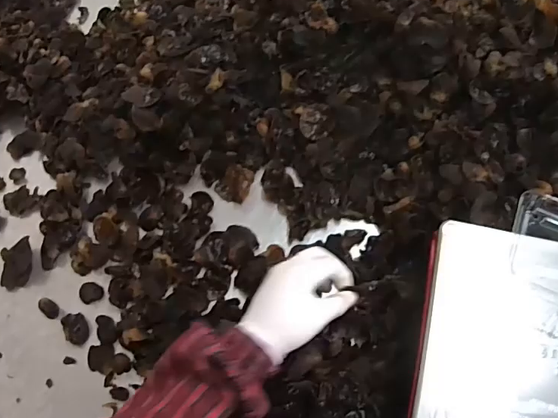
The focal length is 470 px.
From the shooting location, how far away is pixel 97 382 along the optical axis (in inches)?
19.07

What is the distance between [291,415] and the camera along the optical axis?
43.0cm

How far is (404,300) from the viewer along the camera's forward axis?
0.476 m

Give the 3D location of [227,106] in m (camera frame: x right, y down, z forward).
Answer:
(-0.070, -0.136, 0.611)

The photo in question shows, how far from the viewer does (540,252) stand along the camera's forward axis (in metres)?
0.431

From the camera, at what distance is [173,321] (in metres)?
0.504

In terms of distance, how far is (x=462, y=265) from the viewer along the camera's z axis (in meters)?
0.427

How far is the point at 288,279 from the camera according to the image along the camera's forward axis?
0.416 metres

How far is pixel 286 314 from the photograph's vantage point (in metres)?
0.394

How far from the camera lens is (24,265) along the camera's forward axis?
21.64 inches

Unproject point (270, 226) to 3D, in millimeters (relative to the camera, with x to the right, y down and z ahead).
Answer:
(-10, 22, 580)
